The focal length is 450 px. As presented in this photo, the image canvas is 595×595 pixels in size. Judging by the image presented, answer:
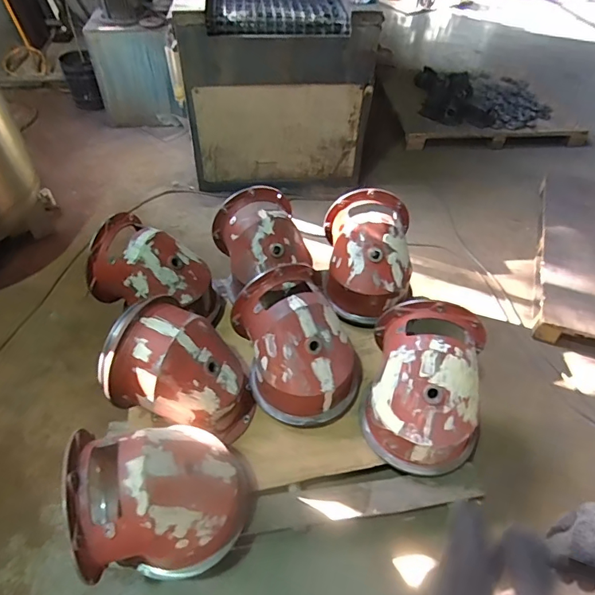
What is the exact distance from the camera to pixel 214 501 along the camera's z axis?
3.568ft

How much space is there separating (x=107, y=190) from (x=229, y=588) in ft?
6.721

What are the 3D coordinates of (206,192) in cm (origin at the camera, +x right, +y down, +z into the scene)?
(-48.8, -56.1, 238.6)

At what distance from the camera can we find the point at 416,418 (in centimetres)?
123.5

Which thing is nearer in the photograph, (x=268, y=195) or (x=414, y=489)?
(x=414, y=489)

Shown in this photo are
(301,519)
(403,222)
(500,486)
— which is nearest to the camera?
(301,519)

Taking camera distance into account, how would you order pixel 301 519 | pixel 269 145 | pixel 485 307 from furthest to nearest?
pixel 269 145 > pixel 485 307 > pixel 301 519

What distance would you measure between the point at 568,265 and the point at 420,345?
104.1 cm

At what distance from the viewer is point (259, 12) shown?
2.002 metres

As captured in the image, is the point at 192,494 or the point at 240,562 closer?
the point at 192,494

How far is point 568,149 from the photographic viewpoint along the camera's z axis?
7.939 feet

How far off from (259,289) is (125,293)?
1.626 ft

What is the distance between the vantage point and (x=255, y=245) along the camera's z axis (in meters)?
1.580

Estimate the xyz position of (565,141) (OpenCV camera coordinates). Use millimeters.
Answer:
(1465, -854, 2444)

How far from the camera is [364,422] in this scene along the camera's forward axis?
1413 mm

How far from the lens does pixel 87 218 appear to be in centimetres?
233.8

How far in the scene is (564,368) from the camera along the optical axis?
1715mm

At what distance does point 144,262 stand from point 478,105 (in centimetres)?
214.1

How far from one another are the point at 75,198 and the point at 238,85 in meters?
1.107

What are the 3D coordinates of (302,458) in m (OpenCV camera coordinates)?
(0.017, 0.512, 1.423)

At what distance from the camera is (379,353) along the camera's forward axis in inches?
60.86

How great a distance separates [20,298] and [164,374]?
1059 millimetres
